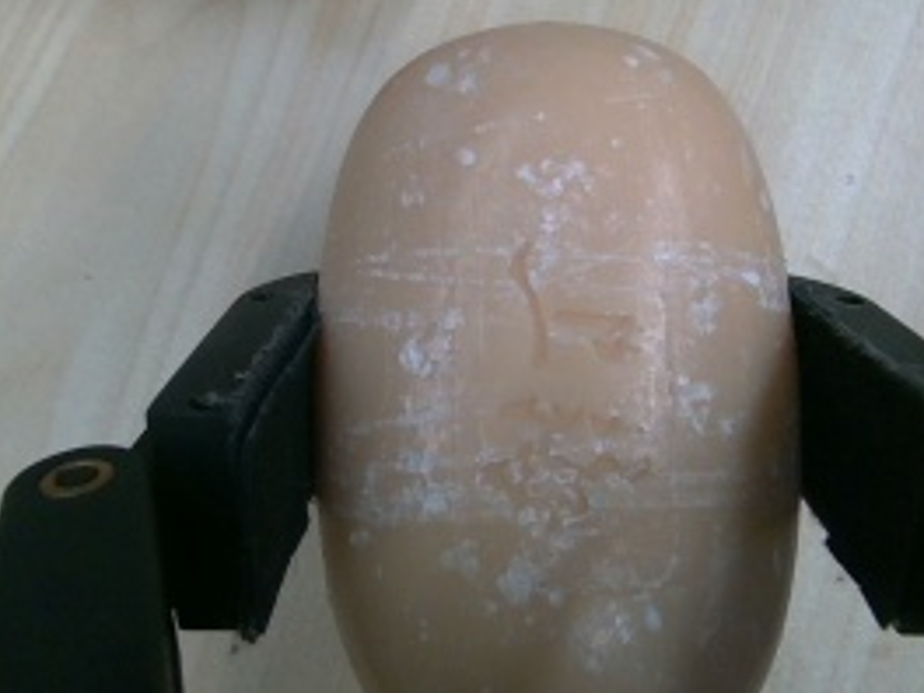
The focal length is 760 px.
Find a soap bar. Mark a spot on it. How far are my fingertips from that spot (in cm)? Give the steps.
Where the fingertips would meet: at (544, 330), depth ≈ 11.4 cm
Soap bar: at (558, 404), depth ≈ 7.2 cm
Ahead = object depth − fingertip depth = 7.2 − 11.4 = -4.2 cm
Right of the fingertips ≈ -0.2 cm
Down from the fingertips ≈ 0.4 cm
Straight-line distance = √(ahead² + right² + down²) = √((-4.2)² + (-0.2)² + 0.4²) = 4.2 cm
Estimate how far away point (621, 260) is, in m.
0.076
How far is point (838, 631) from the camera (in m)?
0.139
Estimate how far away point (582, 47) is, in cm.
8.6
